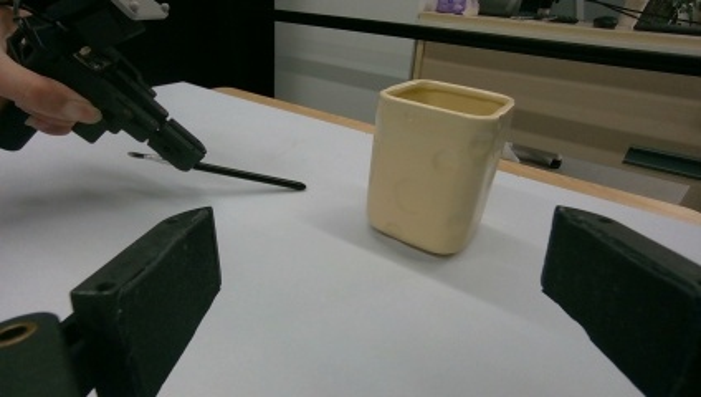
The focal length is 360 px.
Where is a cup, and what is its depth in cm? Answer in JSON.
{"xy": [442, 121], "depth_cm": 21.8}
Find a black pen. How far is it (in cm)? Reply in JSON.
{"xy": [202, 167], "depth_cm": 32.3}
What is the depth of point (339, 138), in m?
0.473
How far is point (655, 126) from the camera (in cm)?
112.5
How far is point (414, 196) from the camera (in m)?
0.249
